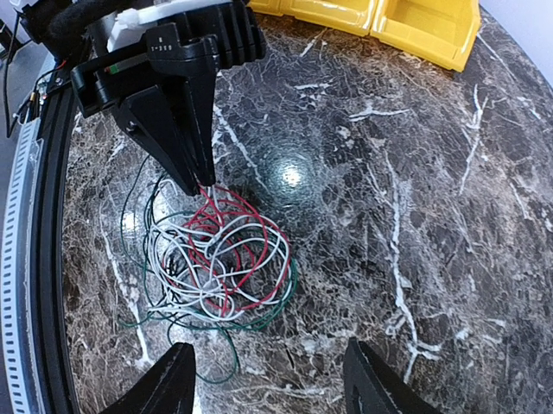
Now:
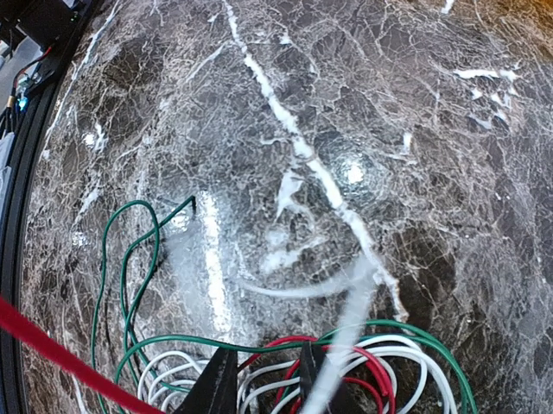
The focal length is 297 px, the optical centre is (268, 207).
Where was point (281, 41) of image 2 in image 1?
[217, 74]
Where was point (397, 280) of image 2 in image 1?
[256, 165]
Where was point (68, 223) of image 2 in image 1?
[103, 162]
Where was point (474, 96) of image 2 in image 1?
[301, 96]
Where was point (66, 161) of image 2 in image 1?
[97, 132]
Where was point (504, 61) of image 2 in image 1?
[324, 79]
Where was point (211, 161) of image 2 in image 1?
hidden
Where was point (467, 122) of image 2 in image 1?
[294, 108]
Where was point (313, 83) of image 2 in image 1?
[229, 95]
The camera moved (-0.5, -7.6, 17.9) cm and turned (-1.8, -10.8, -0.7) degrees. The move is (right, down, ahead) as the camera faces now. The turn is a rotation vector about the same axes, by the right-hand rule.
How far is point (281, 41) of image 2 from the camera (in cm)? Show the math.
Same point in image 1: (217, 74)
Lens distortion: too large to triangulate
Depth ≈ 15.5 cm
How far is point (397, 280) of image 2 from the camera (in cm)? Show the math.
Same point in image 1: (256, 165)
Lens distortion: too large to triangulate
Depth ≈ 9.9 cm
